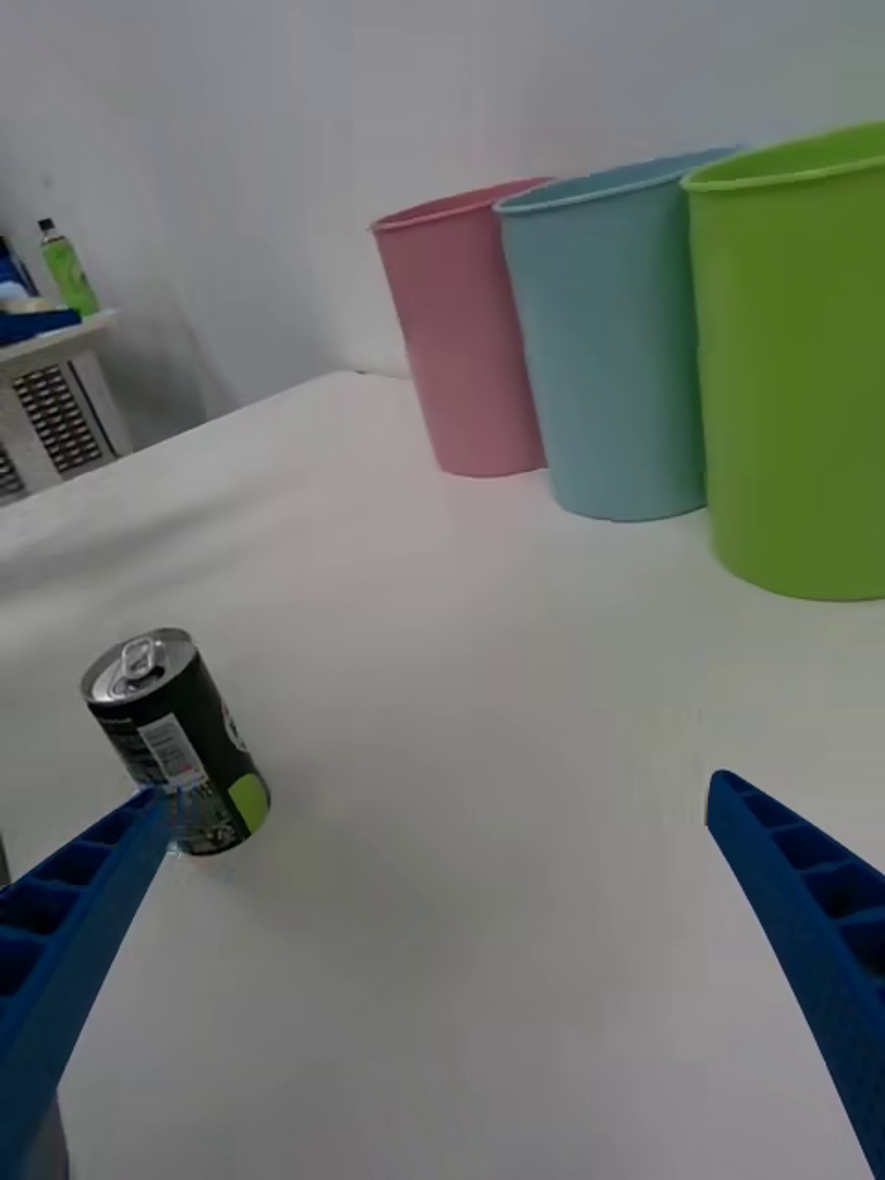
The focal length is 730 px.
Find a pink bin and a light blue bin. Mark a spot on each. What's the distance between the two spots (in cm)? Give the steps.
Pink bin: at (463, 332), depth ≈ 59.3 cm
Light blue bin: at (611, 332), depth ≈ 46.7 cm
Difference in the image plane ≈ 10.1 cm
Depth difference = 59.3 − 46.7 = 12.6 cm
Total distance = √(difference in the image plane² + depth difference²) = √(10.1² + 12.6²) = 16.1 cm
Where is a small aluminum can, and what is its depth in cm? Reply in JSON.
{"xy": [179, 740], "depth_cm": 31.9}
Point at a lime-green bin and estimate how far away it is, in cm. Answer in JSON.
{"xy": [799, 371], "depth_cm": 35.1}
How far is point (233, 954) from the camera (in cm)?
30.5
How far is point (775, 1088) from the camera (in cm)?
22.1
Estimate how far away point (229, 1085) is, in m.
0.26
